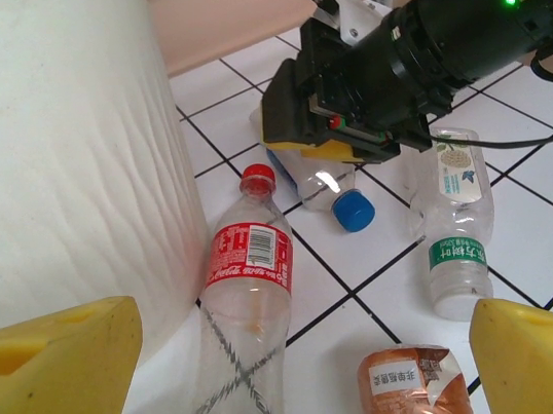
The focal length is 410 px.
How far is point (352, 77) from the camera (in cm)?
23.6
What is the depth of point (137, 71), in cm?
19.7
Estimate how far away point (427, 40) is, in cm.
20.1
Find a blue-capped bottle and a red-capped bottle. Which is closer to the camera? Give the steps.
Blue-capped bottle: pixel (325, 183), depth ≈ 36.6 cm
Red-capped bottle: pixel (245, 298), depth ≈ 25.9 cm
Compare the depths: 25.9 < 36.6
Answer: red-capped bottle
